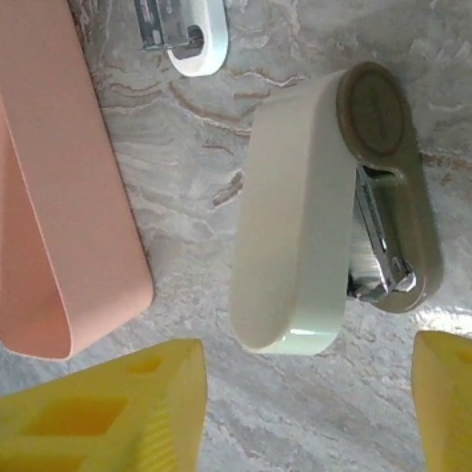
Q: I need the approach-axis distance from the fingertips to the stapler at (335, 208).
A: 27 mm
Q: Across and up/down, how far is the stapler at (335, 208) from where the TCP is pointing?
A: right: 6 mm, up: 15 mm
